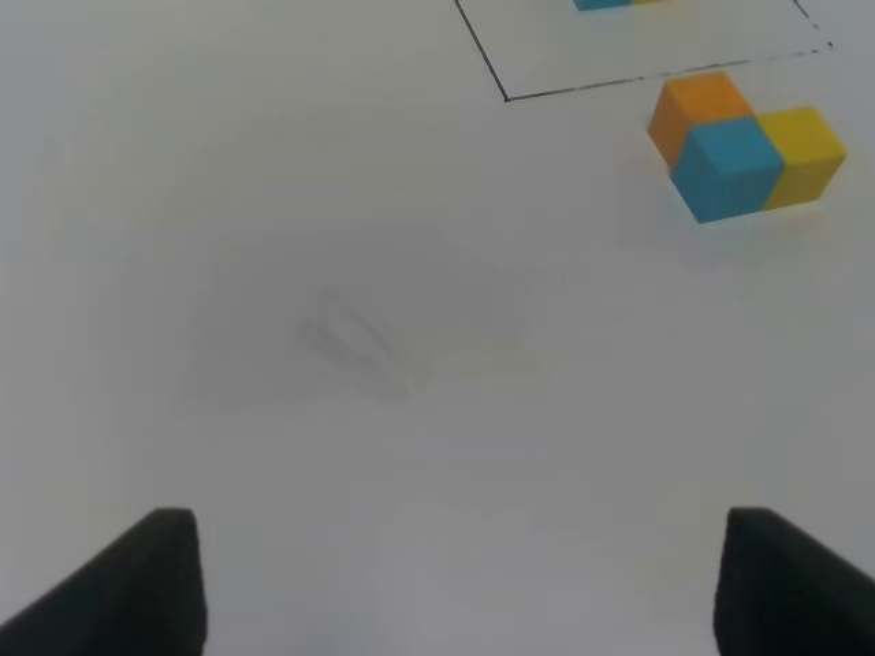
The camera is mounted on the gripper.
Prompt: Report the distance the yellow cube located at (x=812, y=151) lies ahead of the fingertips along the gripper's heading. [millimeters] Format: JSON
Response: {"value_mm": 352}

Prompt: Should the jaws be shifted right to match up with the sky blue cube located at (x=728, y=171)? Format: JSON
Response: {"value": true}

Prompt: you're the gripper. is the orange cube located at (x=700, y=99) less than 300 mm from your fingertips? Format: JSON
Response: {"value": false}

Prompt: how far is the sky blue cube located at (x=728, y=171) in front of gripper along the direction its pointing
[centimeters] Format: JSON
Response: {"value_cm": 34.1}

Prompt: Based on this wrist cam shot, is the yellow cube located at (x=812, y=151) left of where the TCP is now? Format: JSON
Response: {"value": false}

